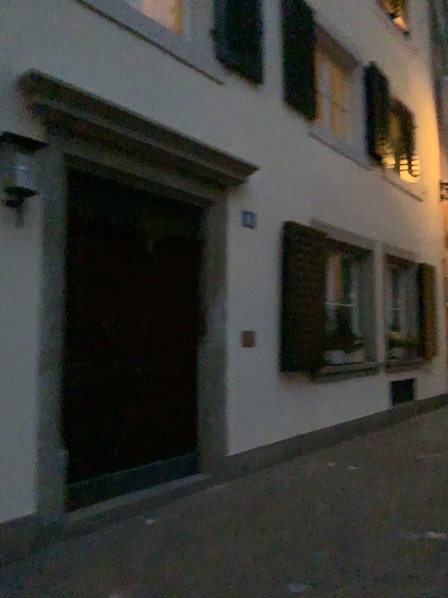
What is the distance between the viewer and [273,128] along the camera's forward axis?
4883 mm

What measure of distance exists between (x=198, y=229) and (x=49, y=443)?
7.02 feet

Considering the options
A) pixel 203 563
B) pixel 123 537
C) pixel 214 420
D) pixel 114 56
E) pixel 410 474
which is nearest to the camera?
pixel 203 563

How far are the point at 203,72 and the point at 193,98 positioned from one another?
0.90 feet

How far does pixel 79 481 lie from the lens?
3350 mm

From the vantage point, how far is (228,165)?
429 centimetres

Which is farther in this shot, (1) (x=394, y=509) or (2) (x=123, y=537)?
(1) (x=394, y=509)

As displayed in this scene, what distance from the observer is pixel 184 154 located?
3.87 metres

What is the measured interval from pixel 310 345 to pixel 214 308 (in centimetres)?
115

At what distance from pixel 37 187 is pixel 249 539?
256cm

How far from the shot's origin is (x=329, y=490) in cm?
405

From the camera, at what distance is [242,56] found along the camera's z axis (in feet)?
15.1

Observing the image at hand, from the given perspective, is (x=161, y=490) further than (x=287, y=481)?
No

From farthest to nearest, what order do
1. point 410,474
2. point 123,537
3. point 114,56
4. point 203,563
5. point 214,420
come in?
1. point 410,474
2. point 214,420
3. point 114,56
4. point 123,537
5. point 203,563

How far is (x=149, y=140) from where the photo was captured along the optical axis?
3586 mm

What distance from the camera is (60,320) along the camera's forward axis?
3.21 meters

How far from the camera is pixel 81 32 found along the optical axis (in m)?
3.32

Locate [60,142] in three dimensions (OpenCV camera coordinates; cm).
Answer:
(-103, -95, 315)

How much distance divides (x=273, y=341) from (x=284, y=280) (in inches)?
23.8

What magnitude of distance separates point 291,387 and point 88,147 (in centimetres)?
298

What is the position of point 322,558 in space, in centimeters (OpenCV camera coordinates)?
(58, 156, 292)

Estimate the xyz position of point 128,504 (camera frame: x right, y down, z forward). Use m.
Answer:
(-0.67, 1.50, 3.53)

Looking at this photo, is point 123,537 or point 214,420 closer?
point 123,537
